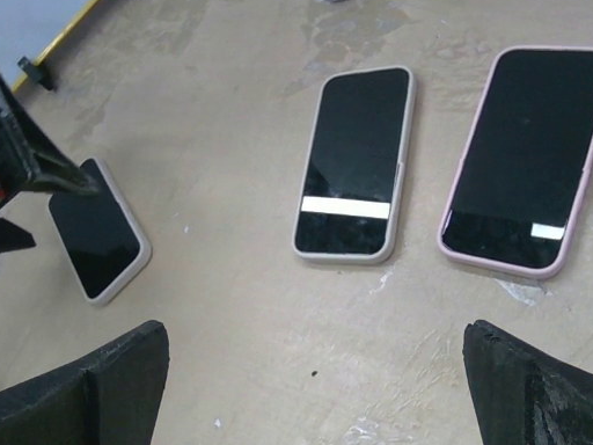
Let's figure out how wide the pink case near (531, 160) is. Use centimeters.
Answer:
7.6 cm
Please report the distance between the lens and the pink case near (531, 160). Use centimeters.
Answer:
30.4 cm
the depth at the white case near (357, 165) in centimeters?
Answer:
35.8 cm
